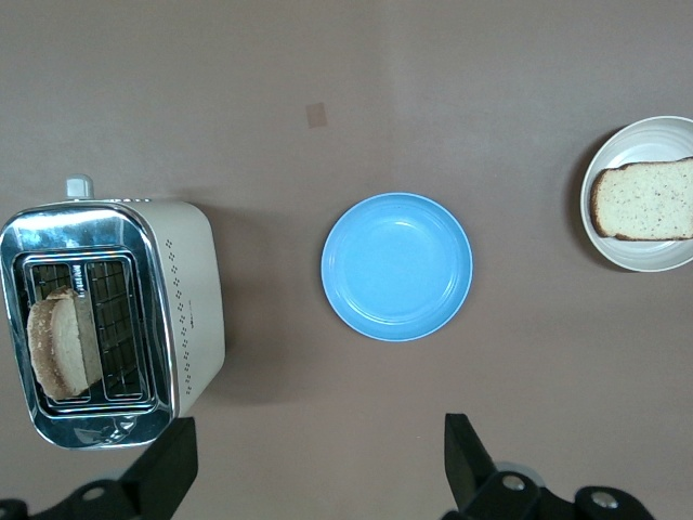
- I'd like the distance from the camera to pixel x=85, y=222. Report lengths in cm. No need to be exact. Write numbers in words.
- Thirty-eight centimetres
- Determine whether pixel x=314, y=72 is located at a distance greater than 100 centimetres from the camera.
- No
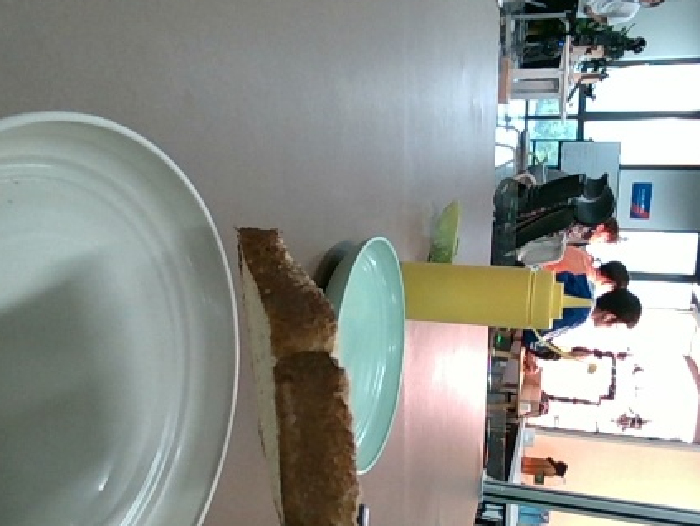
- I'd like the distance from the camera to pixel x=201, y=252. Report lengths in cm. No need to be exact. Write numbers in words.
- Thirty centimetres
- Determine whether pixel x=326, y=429 is located at a distance greater than 7 centimetres from the camera.
- Yes
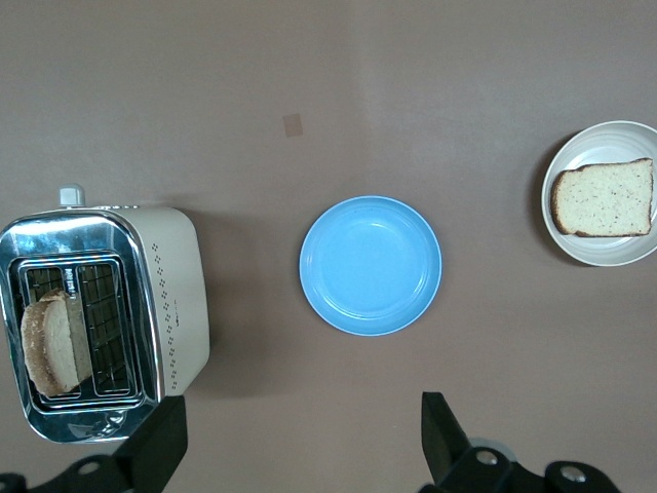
- I'd like the distance from the camera to pixel x=486, y=47. Report lengths in cm. No need to be exact. Write numbers in words.
- Fifty-four centimetres
- Determine whether pixel x=534, y=321 is located at a distance greater than 130 centimetres from the camera.
- No
